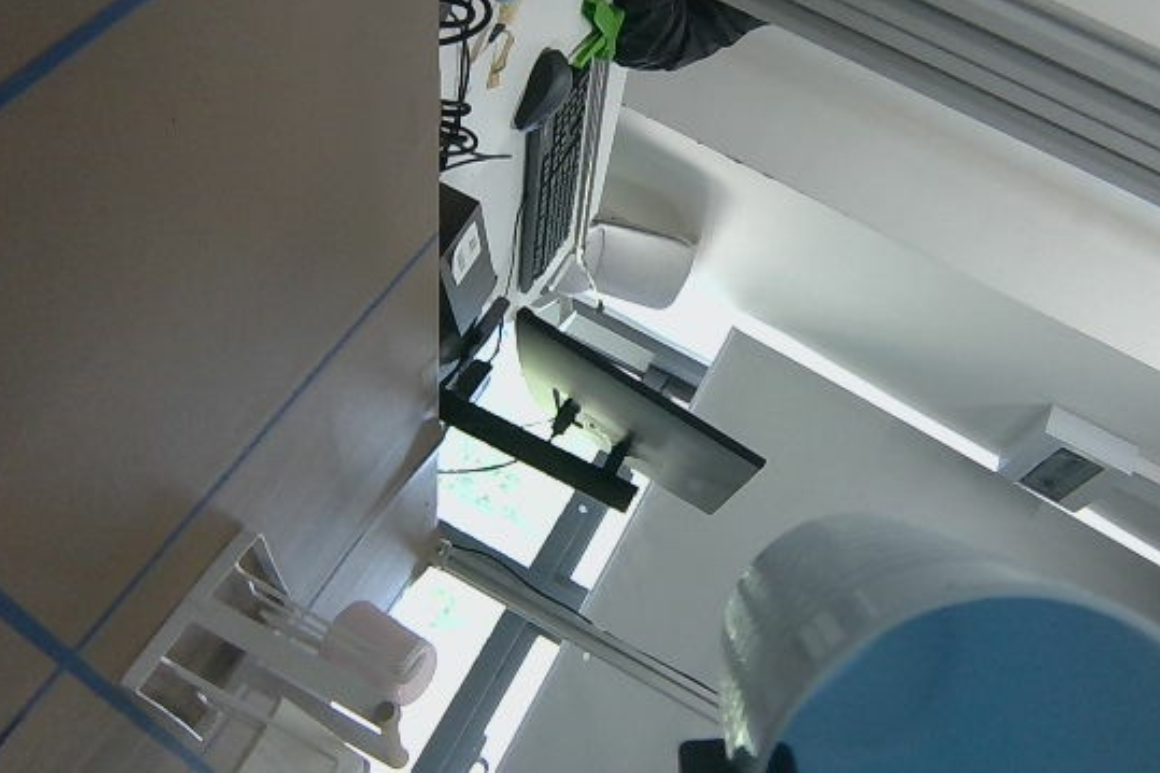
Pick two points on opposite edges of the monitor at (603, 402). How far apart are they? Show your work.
Actual size ≈ 30.7 cm
Endpoints: (519, 348), (736, 488)
Size in the image = √((736 - 519)² + (488 - 348)²) = 258 px
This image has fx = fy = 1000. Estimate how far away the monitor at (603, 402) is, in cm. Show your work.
Distance from the camera = focal length × actual size / size in the image = 1000 × 30.7 / 258 = 119.0 cm
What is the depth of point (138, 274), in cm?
48.7
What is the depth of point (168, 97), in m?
0.445
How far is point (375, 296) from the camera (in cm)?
78.4
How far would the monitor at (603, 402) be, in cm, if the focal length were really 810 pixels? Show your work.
Distance from the camera = focal length × actual size / size in the image = 810 × 30.7 / 258 = 96.4 cm
